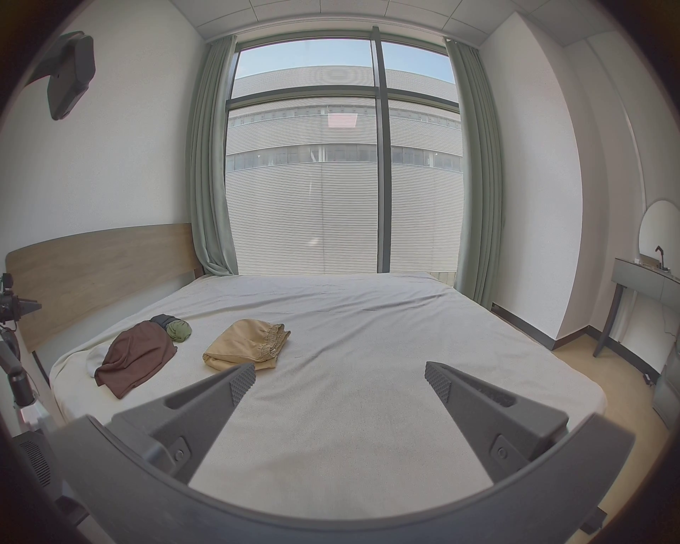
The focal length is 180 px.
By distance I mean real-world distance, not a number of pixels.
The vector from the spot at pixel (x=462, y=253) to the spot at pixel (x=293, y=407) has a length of 164.1 cm.
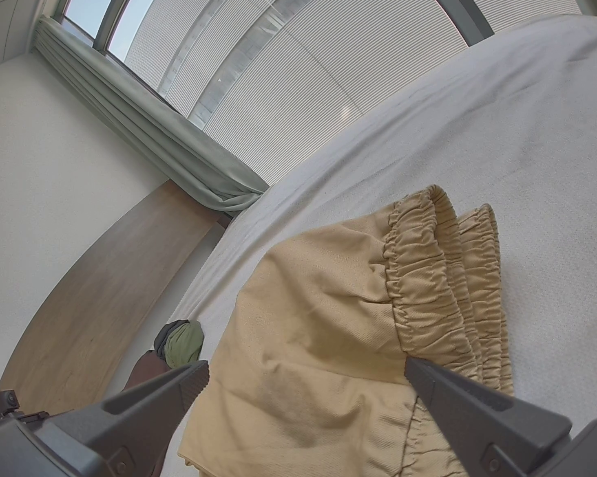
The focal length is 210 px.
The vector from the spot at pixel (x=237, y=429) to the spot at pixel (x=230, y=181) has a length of 118.4 cm.
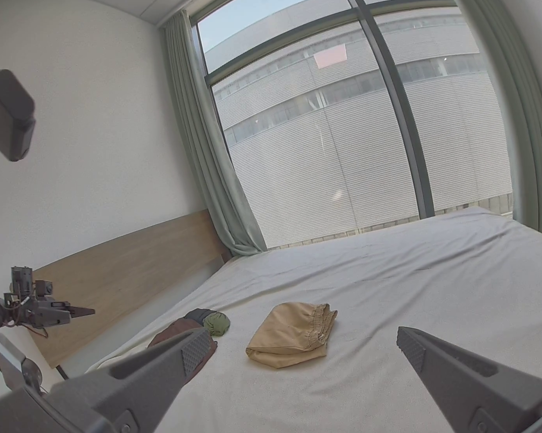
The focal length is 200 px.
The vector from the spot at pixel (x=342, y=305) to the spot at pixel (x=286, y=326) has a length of 21.3 cm.
